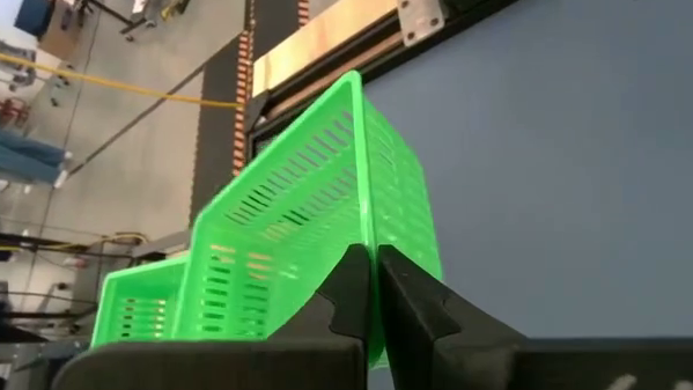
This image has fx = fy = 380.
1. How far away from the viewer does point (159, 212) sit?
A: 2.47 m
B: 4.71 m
A
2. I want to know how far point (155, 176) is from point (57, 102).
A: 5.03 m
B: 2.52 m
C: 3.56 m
C
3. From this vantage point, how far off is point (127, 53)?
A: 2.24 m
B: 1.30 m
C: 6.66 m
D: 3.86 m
D
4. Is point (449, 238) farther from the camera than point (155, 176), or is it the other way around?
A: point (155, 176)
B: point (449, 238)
A
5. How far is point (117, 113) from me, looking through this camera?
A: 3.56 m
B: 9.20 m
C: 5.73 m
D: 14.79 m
A
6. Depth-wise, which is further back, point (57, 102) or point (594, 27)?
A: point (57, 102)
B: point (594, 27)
A
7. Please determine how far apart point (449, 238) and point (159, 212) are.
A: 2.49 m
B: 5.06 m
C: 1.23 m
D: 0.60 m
A
